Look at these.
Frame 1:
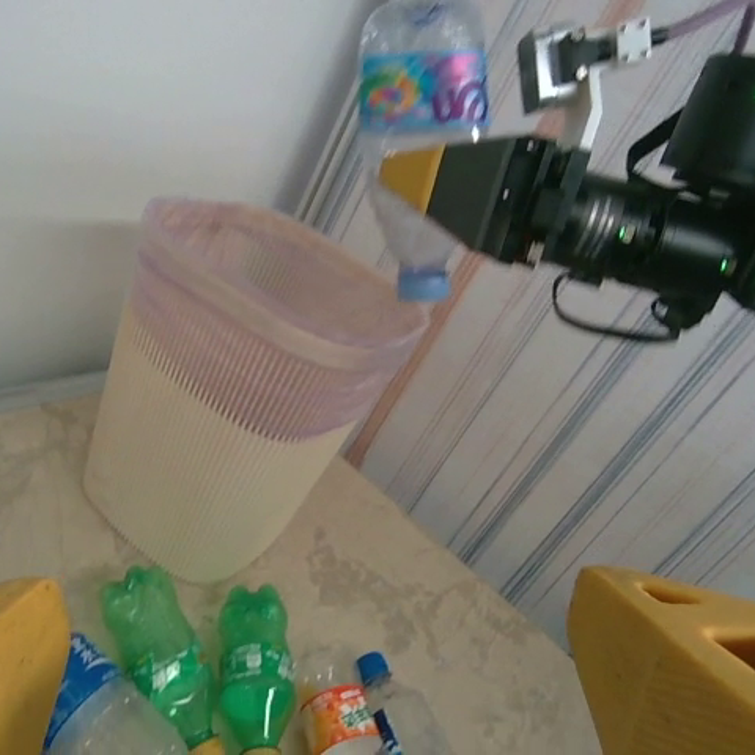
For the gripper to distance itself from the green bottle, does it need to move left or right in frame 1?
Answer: right
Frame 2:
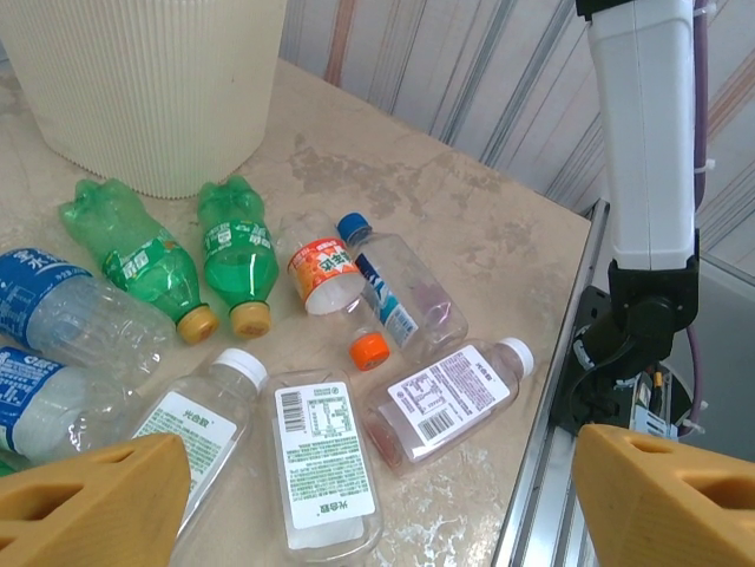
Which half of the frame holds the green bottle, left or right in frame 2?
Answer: left
